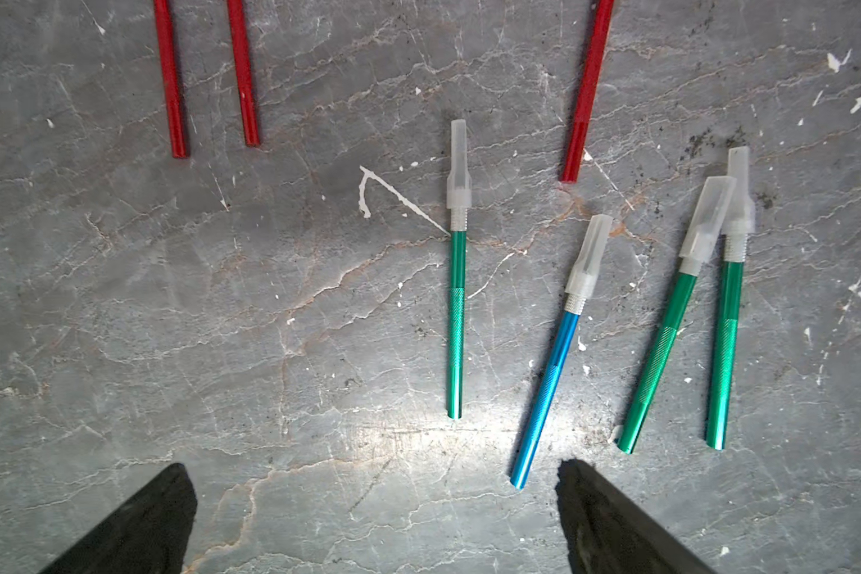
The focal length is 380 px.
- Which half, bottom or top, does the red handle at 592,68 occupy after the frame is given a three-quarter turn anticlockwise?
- Bottom.
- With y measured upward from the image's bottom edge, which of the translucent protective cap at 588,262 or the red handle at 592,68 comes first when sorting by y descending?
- The red handle.
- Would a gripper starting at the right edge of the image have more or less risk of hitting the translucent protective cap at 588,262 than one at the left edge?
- More.
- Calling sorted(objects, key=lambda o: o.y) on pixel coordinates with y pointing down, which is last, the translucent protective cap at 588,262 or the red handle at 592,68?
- The translucent protective cap.
